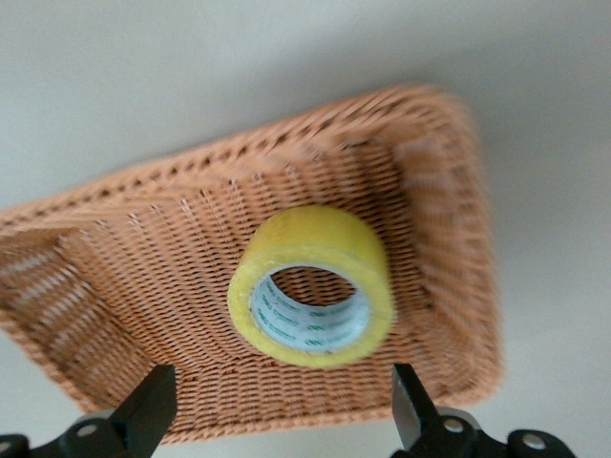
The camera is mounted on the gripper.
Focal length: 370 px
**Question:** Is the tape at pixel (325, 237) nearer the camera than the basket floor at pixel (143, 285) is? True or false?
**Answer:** true

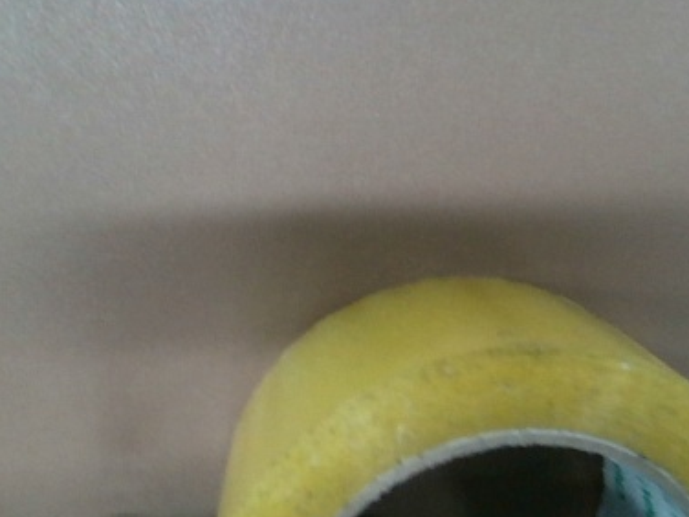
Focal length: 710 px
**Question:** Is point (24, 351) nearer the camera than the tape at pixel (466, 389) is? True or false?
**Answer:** false

